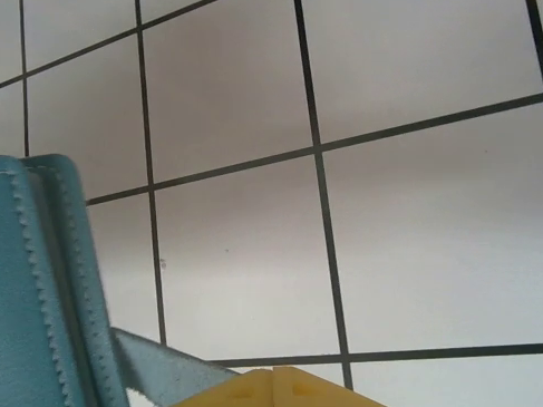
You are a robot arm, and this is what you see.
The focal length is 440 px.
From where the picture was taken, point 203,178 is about twenty-four centimetres away.
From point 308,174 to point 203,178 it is six centimetres.
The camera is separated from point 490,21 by twenty centimetres.
